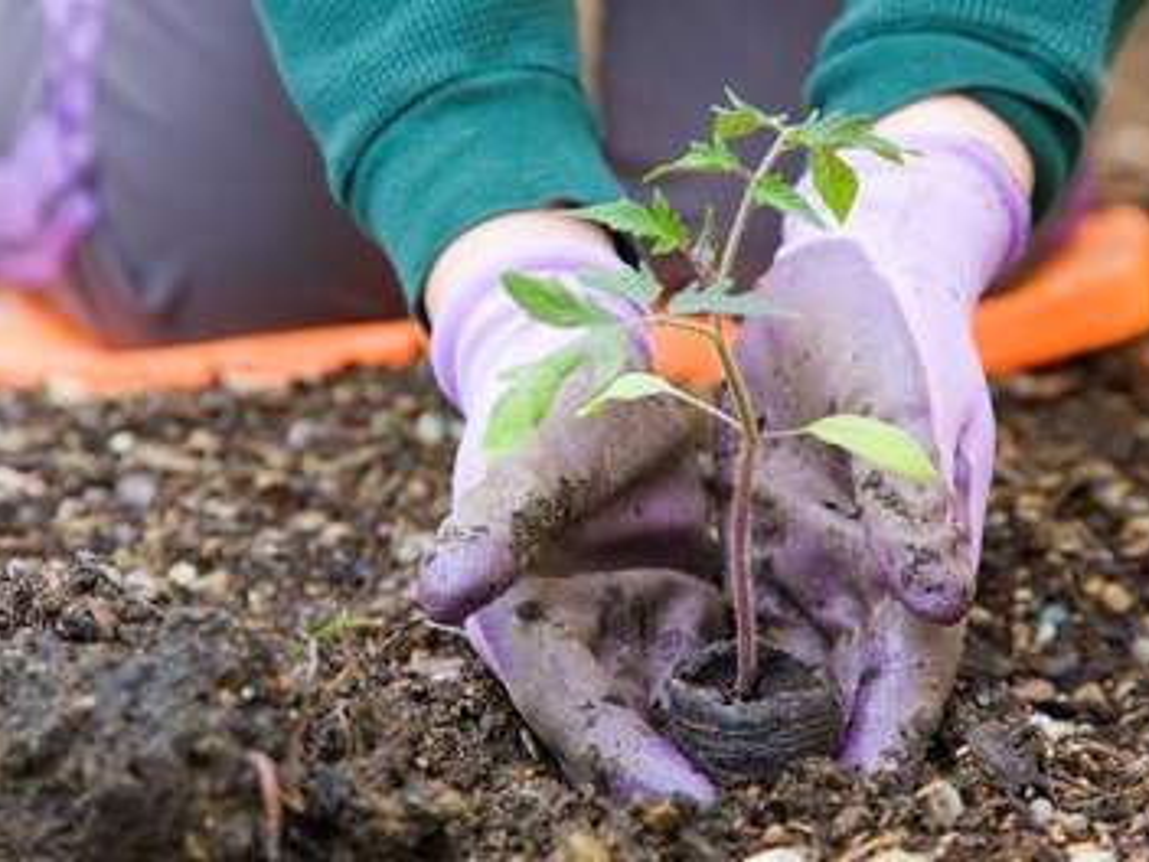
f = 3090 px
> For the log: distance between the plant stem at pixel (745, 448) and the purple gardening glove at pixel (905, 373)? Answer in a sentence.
The plant stem at pixel (745, 448) and the purple gardening glove at pixel (905, 373) are 8.2 cm apart.
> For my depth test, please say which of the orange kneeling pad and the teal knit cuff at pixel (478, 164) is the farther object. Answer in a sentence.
Measured from the camera, the farther of the orange kneeling pad and the teal knit cuff at pixel (478, 164) is the orange kneeling pad.
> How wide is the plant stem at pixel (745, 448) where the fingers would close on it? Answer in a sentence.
Edge to edge, the plant stem at pixel (745, 448) spans 0.3 cm.
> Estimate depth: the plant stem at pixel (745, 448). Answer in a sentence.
The z-distance from the camera to the plant stem at pixel (745, 448) is 74.7 cm.
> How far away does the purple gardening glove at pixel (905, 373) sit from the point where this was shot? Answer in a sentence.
The camera sees the purple gardening glove at pixel (905, 373) at a depth of 81.2 cm.
